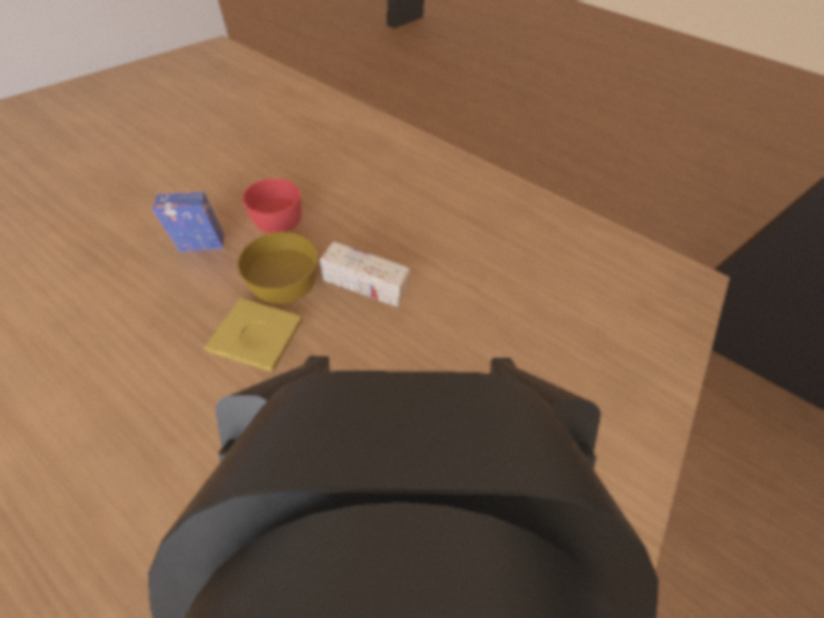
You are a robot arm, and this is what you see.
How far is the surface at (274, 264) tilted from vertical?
90 deg
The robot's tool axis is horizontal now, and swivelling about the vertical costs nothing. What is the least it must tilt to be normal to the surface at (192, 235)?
0 deg
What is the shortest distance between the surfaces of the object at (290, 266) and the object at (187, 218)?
5 cm
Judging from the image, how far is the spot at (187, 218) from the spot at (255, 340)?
16 cm
